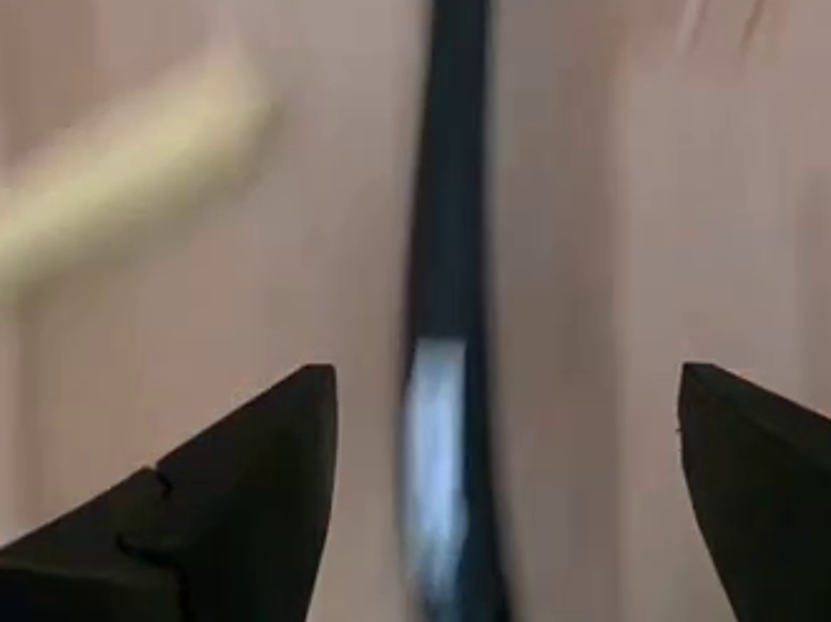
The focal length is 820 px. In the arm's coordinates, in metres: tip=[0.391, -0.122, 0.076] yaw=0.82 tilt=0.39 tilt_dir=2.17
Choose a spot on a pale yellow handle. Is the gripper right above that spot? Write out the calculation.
Pale yellow handle: pixel (166, 146)
Where the gripper would land: (465, 370)
Offset right in the image: about -0.062 m
Offset up in the image: about 0.047 m
Image right, in the arm's axes = (cos(yaw), sin(yaw)) = (cos(0.82), sin(0.82)) = (0.682, 0.731)
Image up, in the arm's axes = (-sin(yaw), cos(yaw)) = (-0.731, 0.682)
Move = offset right * image right + offset up * image up = -0.062 * (0.682, 0.731) + 0.047 * (-0.731, 0.682) = (-0.077, -0.013) m
New position = tip + move = (0.391, -0.122) + (-0.077, -0.013) = (0.314, -0.135) m
Distance to move = sqrt((-0.077)^2 + (-0.013)^2) = 0.078 m
Lined up (within 0.02 m)? 0.078 >= 0.02, so no
